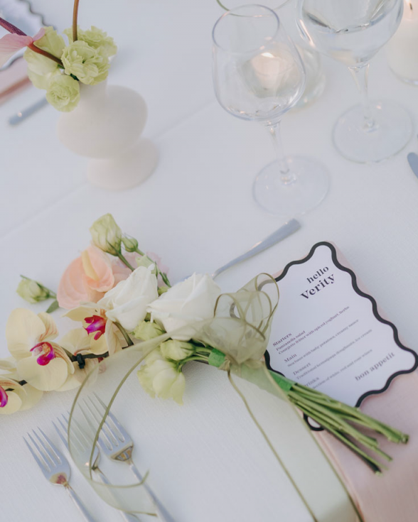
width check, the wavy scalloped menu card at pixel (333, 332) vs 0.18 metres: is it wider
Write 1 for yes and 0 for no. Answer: 0
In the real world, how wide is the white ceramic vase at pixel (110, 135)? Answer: 0.109 metres
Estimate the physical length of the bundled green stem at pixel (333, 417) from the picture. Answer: 0.154 metres
